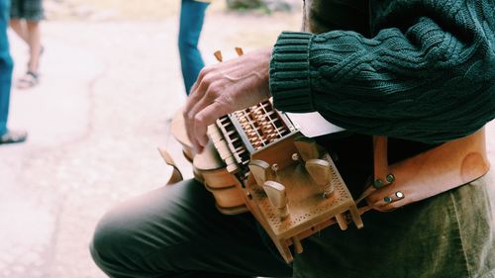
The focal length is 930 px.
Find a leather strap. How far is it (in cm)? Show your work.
Position in the image: (425, 172)
Edges: (356, 200), (485, 151)
Apparent size = √((485 - 356)² + (200 - 151)²) = 138 px
True size ≈ 17.2 cm
Depth = focal length · true size / apparent size = 930 · 17.2 / 138 = 115.9 cm
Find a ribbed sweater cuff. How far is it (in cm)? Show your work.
Position in the image: (291, 72)
Edges: (291, 32), (291, 111)
Apparent size = 111 - 32 = 79 px
True size ≈ 9.2 cm
Depth = focal length · true size / apparent size = 930 · 9.2 / 79 = 108.3 cm
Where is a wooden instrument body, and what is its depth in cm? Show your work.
Position in the image: (255, 196)
Edges: (172, 133), (360, 226)
Apparent size = √((360 - 172)² + (226 - 133)²) = 210 px
True size ≈ 27.0 cm
Depth = focal length · true size / apparent size = 930 · 27.0 / 210 = 119.6 cm
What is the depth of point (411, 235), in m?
1.175
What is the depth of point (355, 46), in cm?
106.1
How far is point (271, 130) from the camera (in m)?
1.273
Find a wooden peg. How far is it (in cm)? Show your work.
Position in the image: (277, 197)
Edges: (269, 180), (286, 217)
Apparent size = √((286 - 269)² + (217 - 180)²) = 41 px
True size ≈ 4.8 cm
Depth = focal length · true size / apparent size = 930 · 4.8 / 41 = 108.9 cm
